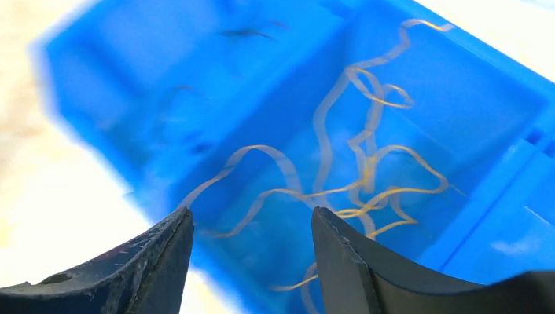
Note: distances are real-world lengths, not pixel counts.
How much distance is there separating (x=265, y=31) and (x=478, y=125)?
0.766 feet

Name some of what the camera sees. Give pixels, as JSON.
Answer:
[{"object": "orange-yellow strands", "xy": [251, 212]}]

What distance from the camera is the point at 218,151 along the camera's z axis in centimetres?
22.4

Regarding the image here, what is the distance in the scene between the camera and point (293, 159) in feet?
1.074

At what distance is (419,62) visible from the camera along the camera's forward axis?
0.877 ft

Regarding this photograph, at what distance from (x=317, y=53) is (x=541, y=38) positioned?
0.893ft

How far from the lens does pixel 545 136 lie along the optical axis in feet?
0.674

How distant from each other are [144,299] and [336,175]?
9.93 inches

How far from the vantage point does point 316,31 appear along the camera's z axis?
24.5cm

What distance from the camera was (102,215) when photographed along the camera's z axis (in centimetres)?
32.7

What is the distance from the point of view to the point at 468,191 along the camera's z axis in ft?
0.720

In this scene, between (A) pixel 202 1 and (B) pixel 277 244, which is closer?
(B) pixel 277 244

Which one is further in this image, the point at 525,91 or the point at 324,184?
the point at 324,184

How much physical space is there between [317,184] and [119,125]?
211 mm

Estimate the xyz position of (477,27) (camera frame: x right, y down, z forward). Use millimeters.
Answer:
(211, -137, 370)

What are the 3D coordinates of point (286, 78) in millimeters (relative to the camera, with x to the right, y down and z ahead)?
(6, -53, 233)

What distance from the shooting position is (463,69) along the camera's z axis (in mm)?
242

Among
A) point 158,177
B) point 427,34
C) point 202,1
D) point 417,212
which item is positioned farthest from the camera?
point 202,1
